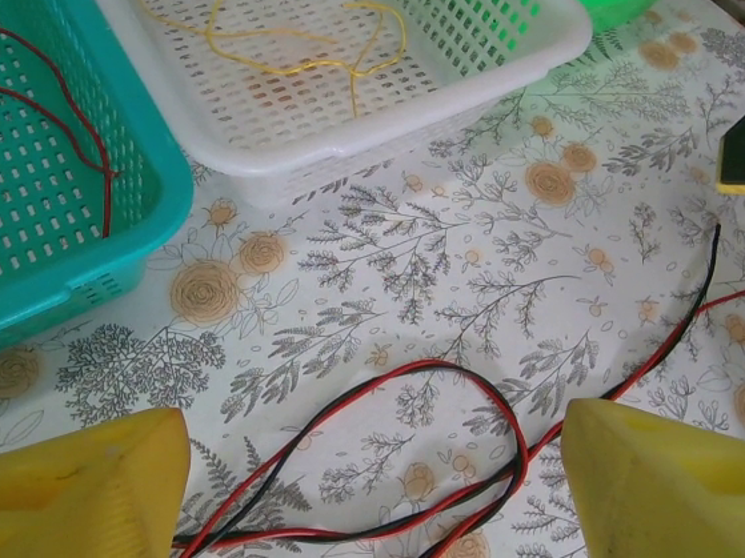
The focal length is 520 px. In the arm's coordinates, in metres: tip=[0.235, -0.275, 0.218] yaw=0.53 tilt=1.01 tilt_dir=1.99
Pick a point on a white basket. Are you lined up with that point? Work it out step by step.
White basket: at (492, 21)
Going straight down, the gripper lands at: (303, 510)
Error right in the image ≈ 0.113 m
Error up in the image ≈ 0.308 m
Image right, in the arm's axes = (cos(yaw), sin(yaw)) = (cos(0.53), sin(0.53)) = (0.863, 0.506)
Image up, in the arm's axes = (-sin(yaw), cos(yaw)) = (-0.506, 0.863)
Move = error right × image right + error up × image up = 0.113 × (0.863, 0.506) + 0.308 × (-0.506, 0.863) = (-0.058, 0.323) m
New position = tip + move = (0.235, -0.275) + (-0.058, 0.323) = (0.177, 0.048) m
Length of the move = √((-0.058)² + 0.323²) = 0.328 m
Lined up (within 0.02 m)? 0.328 ≥ 0.02, so no
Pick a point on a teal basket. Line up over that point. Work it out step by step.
Teal basket: at (21, 205)
Going straight down, the gripper lands at: (303, 510)
Error right in the image ≈ -0.180 m
Error up in the image ≈ 0.162 m
Image right, in the arm's axes = (cos(yaw), sin(yaw)) = (cos(0.53), sin(0.53)) = (0.863, 0.506)
Image up, in the arm's axes = (-sin(yaw), cos(yaw)) = (-0.506, 0.863)
Move = error right × image right + error up × image up = -0.180 × (0.863, 0.506) + 0.162 × (-0.506, 0.863) = (-0.237, 0.049) m
New position = tip + move = (0.235, -0.275) + (-0.237, 0.049) = (-0.002, -0.226) m
Length of the move = √((-0.237)² + 0.049²) = 0.242 m
Lined up before the move (within 0.02 m)? 0.242 ≥ 0.02, so no
